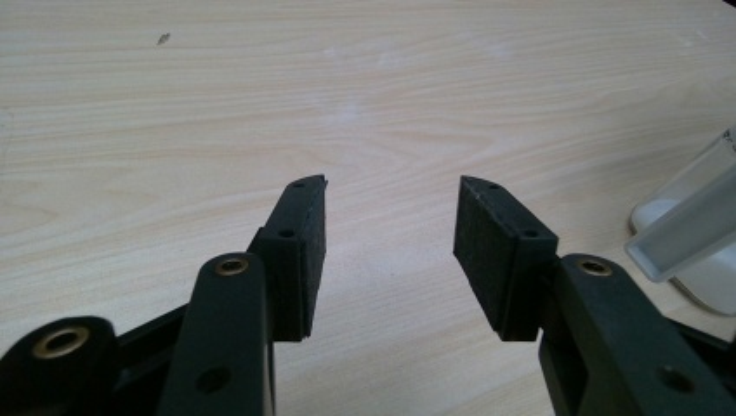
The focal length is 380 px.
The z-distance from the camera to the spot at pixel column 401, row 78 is 28 centimetres.
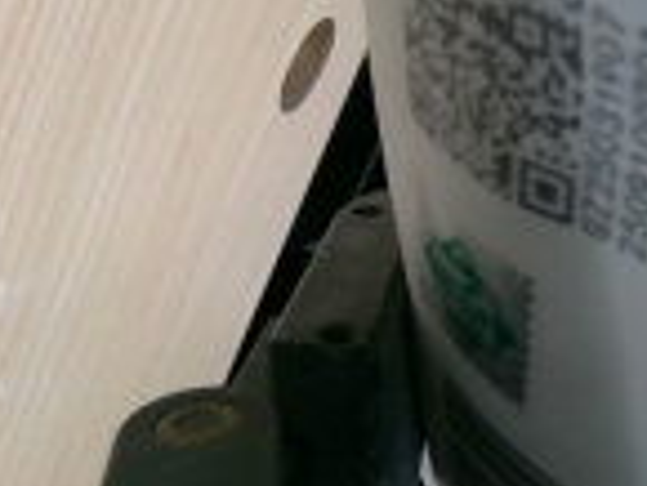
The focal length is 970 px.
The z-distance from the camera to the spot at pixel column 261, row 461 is 7 centimetres.
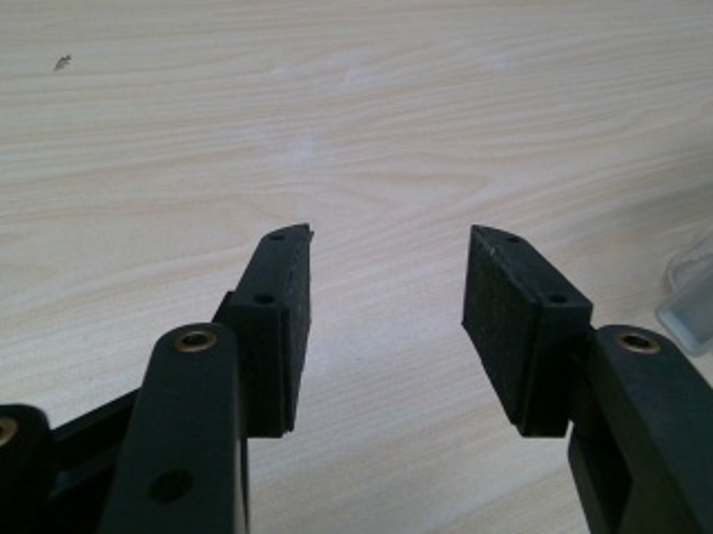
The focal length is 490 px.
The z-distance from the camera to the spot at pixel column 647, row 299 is 22 centimetres.
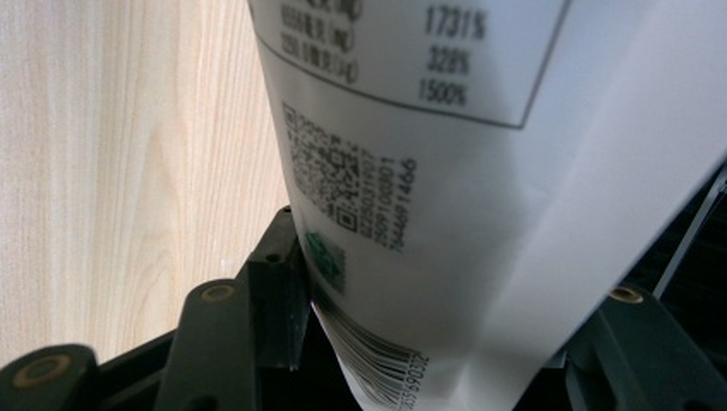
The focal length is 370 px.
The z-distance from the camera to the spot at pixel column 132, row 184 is 18 centimetres.
